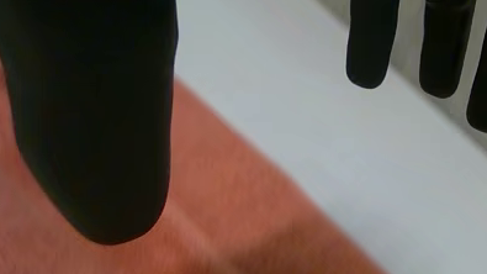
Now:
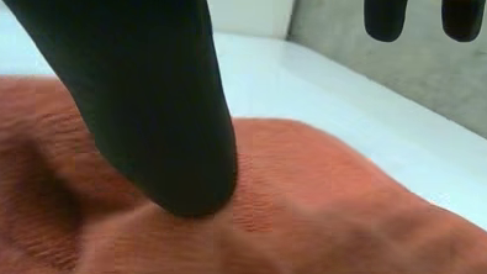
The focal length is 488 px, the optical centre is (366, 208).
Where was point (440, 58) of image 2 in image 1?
out of view
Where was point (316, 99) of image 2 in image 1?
out of view
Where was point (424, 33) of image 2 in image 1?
out of view
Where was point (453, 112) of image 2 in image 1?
out of view
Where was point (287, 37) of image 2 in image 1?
out of view
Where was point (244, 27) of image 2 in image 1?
out of view
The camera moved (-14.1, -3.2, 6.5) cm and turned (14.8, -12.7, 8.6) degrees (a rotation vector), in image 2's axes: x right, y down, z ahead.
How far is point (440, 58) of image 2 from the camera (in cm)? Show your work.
Match in image 1: out of view, so can't triangulate
Depth ≈ 69.7 cm
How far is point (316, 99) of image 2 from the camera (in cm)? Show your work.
Match in image 1: out of view, so can't triangulate
Depth ≈ 60.8 cm
